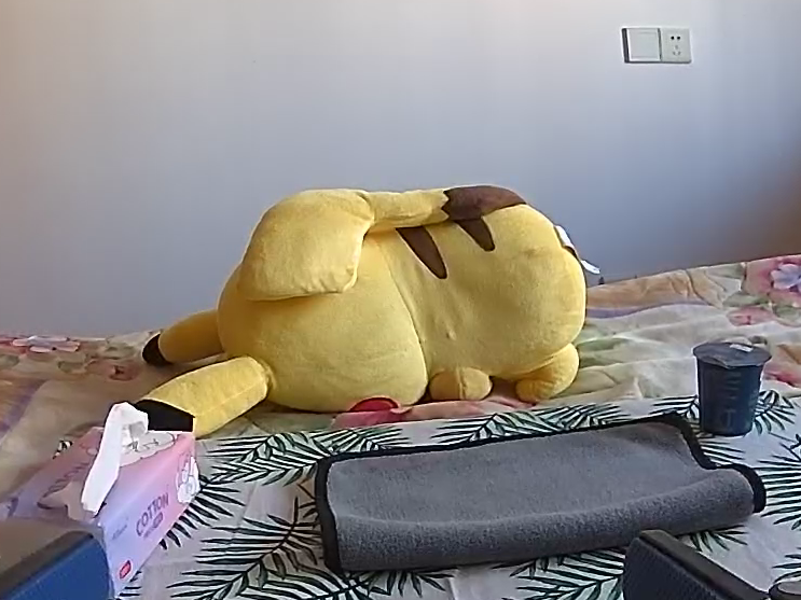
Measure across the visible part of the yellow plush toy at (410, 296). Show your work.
True size ≈ 46.1 cm
Edge pixels: (184, 319), (583, 280)
Apparent size = √((583 - 184)² + (319 - 280)²) = 401 px
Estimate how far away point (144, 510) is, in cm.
50.2
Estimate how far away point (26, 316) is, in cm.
185.5
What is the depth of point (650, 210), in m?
1.811
